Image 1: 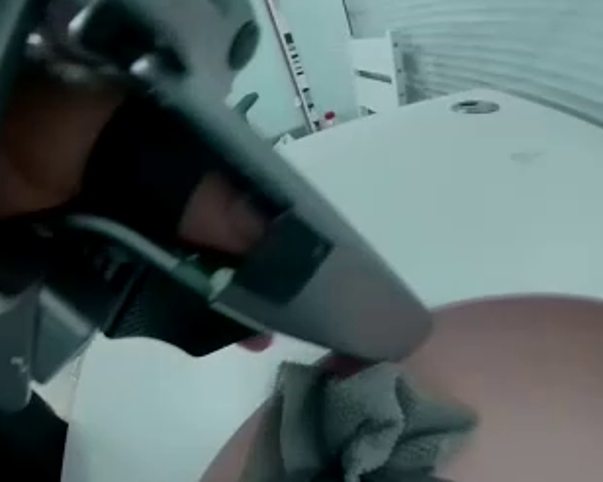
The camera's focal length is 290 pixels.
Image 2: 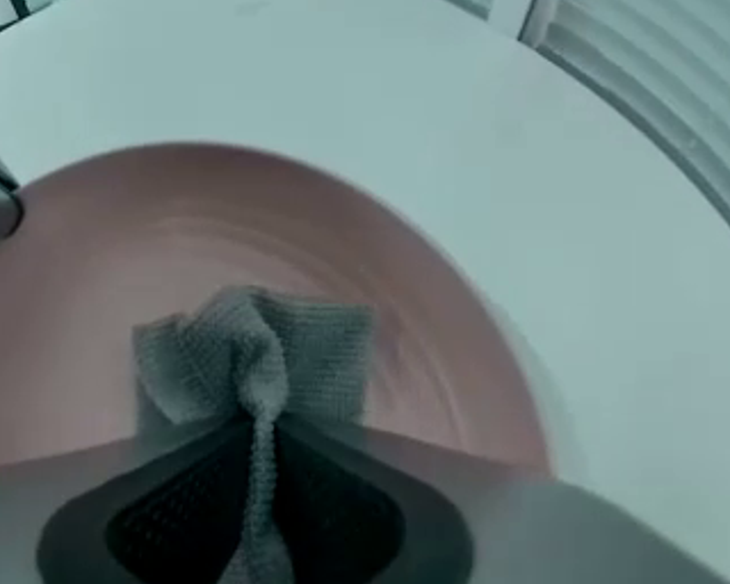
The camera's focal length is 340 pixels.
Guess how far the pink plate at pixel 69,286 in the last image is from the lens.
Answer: 0.115 m
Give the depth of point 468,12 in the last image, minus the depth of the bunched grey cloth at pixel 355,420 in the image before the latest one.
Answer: 0.151 m
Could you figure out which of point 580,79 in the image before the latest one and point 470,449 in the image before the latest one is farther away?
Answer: point 580,79 in the image before the latest one
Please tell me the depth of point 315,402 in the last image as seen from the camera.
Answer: 0.119 m
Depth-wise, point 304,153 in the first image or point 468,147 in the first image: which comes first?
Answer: point 468,147 in the first image
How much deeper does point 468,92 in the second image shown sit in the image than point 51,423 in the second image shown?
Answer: 0.099 m
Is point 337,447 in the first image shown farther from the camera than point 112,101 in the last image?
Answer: no
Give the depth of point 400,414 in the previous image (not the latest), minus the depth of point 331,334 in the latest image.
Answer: -0.029 m
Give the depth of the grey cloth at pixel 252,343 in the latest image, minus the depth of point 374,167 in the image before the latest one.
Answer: -0.193 m
